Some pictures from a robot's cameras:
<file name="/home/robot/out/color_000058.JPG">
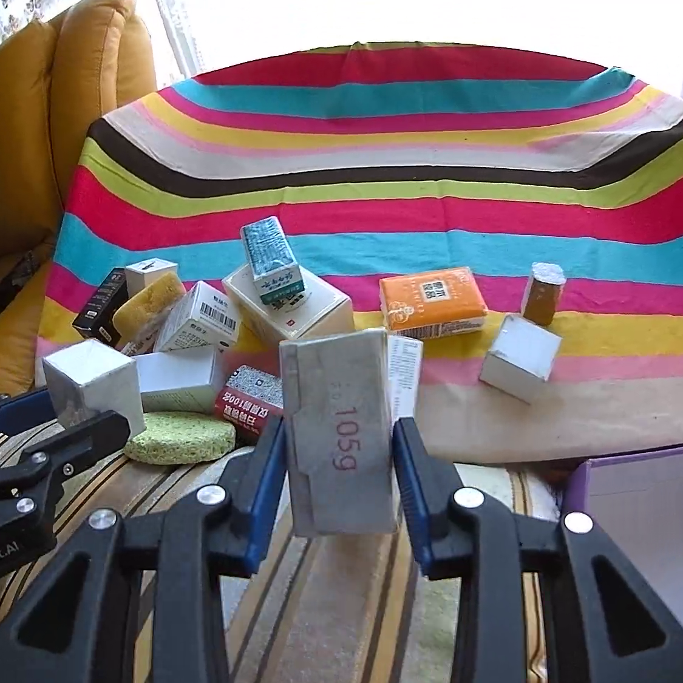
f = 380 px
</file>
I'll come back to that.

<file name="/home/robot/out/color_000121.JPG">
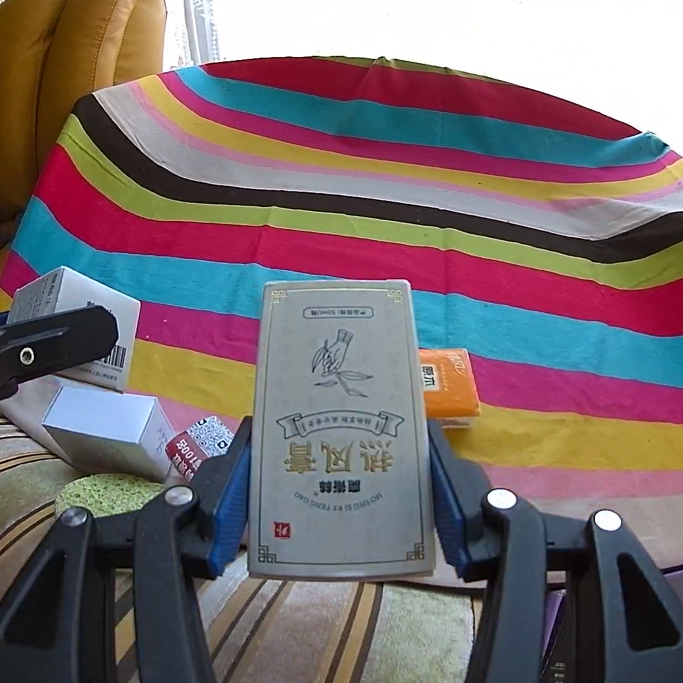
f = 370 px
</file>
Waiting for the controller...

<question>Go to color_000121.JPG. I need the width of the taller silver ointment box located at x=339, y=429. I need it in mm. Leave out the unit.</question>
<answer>50</answer>
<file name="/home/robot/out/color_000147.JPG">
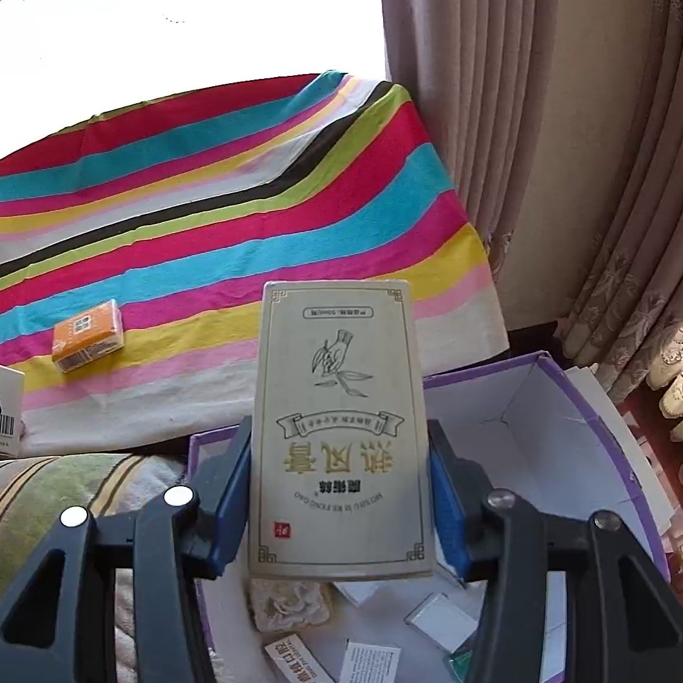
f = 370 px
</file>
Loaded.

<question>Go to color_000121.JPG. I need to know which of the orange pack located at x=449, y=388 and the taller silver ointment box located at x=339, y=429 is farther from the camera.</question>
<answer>orange pack</answer>
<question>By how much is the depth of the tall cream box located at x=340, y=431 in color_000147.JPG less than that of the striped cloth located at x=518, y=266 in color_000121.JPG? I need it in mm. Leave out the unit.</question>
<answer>249</answer>
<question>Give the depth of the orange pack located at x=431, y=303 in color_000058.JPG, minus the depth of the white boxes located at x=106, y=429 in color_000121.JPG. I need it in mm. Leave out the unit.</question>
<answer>82</answer>
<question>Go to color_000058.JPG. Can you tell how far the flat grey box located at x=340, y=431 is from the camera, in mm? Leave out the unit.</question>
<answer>110</answer>
